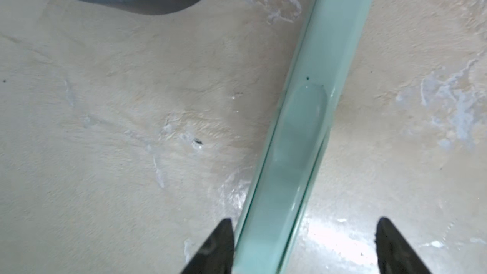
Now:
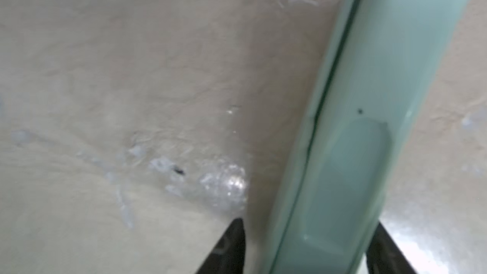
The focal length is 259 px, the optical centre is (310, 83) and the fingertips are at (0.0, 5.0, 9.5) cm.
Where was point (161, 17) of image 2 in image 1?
[188, 33]
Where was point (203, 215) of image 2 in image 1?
[216, 174]
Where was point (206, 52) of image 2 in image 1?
[218, 56]
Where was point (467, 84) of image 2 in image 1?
[397, 72]
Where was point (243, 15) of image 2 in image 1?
[243, 30]
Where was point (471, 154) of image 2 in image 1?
[404, 121]
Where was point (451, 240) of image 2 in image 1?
[397, 188]
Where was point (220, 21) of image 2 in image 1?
[228, 35]
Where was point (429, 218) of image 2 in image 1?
[379, 171]
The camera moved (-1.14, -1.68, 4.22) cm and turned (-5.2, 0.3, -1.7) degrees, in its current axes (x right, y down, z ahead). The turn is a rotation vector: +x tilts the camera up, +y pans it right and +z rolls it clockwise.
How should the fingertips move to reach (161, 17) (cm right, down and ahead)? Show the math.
In image 1: (188, 33)
Lens distortion: small
Corrected for the turn = (188, 33) rotated by (5.2, -0.3, 1.7) degrees = (185, 4)
Shift in x = 185 - 161 = 24 px
Pixels from centre = 185 - 310 = -125 px
Depth = (focal length * move right - pixels from centre * move ahead) / shift = (259 * (-1.14) - (-125) * 4.22) / 24 = (-295.26 - (-527.5)) / 24 = 232.24 / 24 = 9.7 cm
Right of the camera: about -5.6 cm
Down from the camera: about -2.3 cm
Offset = (right, down, depth) - fingertips = (-5.6, -2.3, 9.7) - (0.0, 5.0, 9.5) = (-5.6, -7.3, 0.2) cm
Would the fingertips close on that exact spot? no
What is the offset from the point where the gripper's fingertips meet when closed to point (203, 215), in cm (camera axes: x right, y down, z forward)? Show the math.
In image 1: (216, 174)
Lens distortion: small
Corrected for the turn = (216, 174) rotated by (5.2, -0.3, 1.7) degrees = (215, 146)
Shift in y = 146 - 215 = -69 px
Pixels from centre = 146 - 83 = 63 px
Depth = (focal length * move down - pixels from centre * move ahead) / shift = (259 * (-1.68) - 63 * 4.22) / (-69) = (-435.12 - 265.86) / (-69) = -700.98 / (-69) = 10.2 cm
Right of the camera: about -4.2 cm
Down from the camera: about 4.9 cm
Offset = (right, down, depth) - fingertips = (-4.2, 4.9, 10.2) - (0.0, 5.0, 9.5) = (-4.2, -0.1, 0.7) cm
Would the fingertips close on that exact spot? maybe
